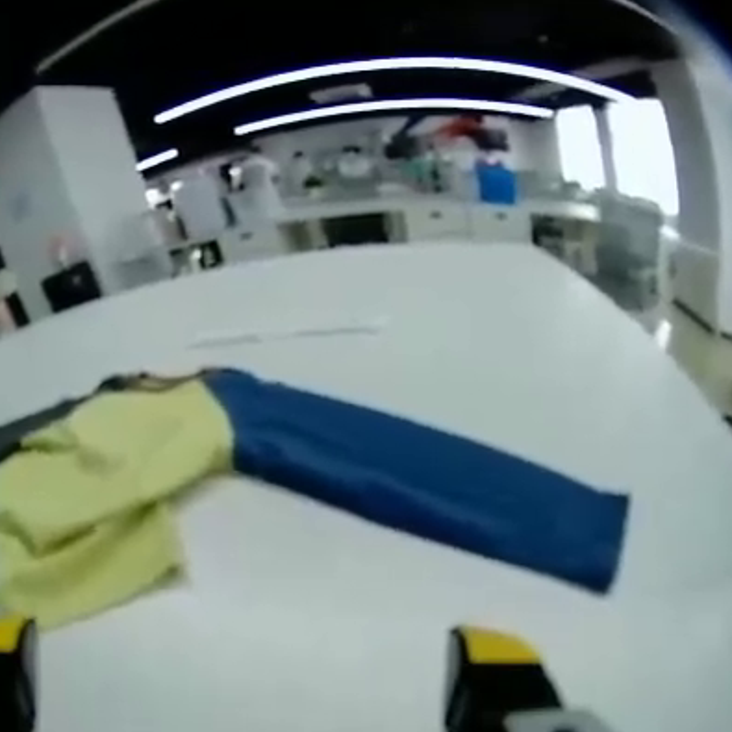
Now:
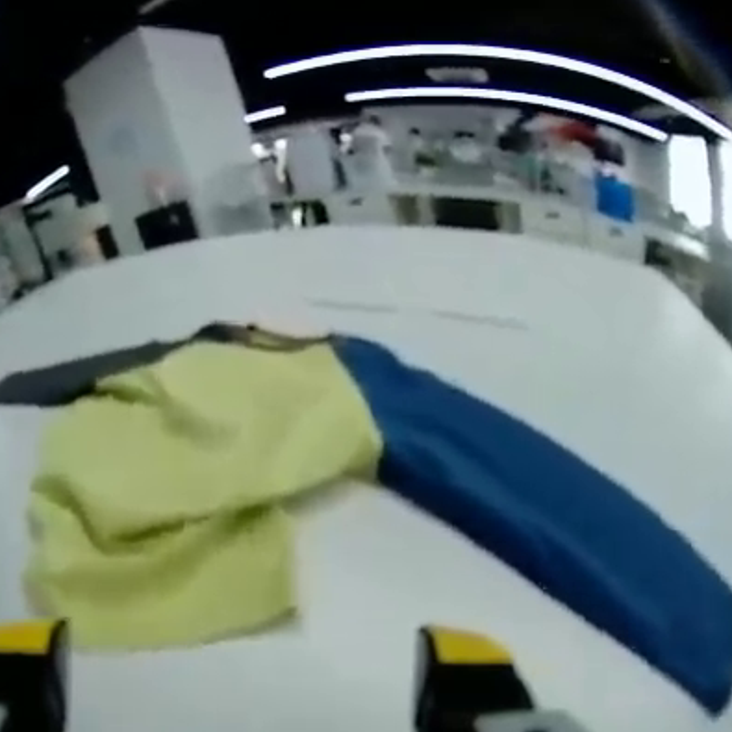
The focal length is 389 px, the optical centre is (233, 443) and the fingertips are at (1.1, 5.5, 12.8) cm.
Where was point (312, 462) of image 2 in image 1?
[181, 468]
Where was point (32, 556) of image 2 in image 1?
out of view
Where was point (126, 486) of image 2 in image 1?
[51, 510]
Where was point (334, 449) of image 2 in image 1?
[197, 456]
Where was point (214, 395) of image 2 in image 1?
[109, 434]
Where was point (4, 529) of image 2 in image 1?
out of view
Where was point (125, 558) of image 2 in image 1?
[52, 558]
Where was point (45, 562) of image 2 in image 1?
out of view
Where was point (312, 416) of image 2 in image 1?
[181, 436]
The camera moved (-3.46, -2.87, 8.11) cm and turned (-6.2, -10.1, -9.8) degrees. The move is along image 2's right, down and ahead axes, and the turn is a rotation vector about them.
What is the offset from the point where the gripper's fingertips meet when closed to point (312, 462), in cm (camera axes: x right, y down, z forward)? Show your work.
Match in image 1: (181, 468)
Lens distortion: small
Corrected for the turn = (181, 468) rotated by (6.2, 10.1, 9.8) degrees = (250, 423)
Parallax in x = 250 - 312 = -62 px
Pixels from centre = 250 - 233 = 17 px
Depth = (focal length * move right - pixels from centre * move ahead) / parallax = (389 * (-3.46) - 17 * 8.11) / (-62) = (-1345.94 - 137.87) / (-62) = -1483.81 / (-62) = 23.9 cm
Right of the camera = (x - centre x) * depth / focal length = (312 - 233) * 23.9 / 389 = 4.9 cm
Down from the camera = (y - centre y) * depth / focal length = (462 - 443) * 23.9 / 389 = 1.2 cm
From the fingertips = (right, down, depth) - fingertips = (4.9, 1.2, 23.9) - (1.1, 5.5, 12.8) = (3.8, -4.3, 11.1) cm
Between the fingers? no
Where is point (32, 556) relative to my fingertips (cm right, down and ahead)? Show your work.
Match in image 1: out of view, so can't triangulate
Estimated depth: about 25.5 cm
Right of the camera: about -15.1 cm
Down from the camera: about 8.5 cm
From the fingertips = (right, down, depth) - fingertips = (-15.1, 8.5, 25.5) - (1.1, 5.5, 12.8) = (-16.2, 3.0, 12.7) cm
Between the fingers? no
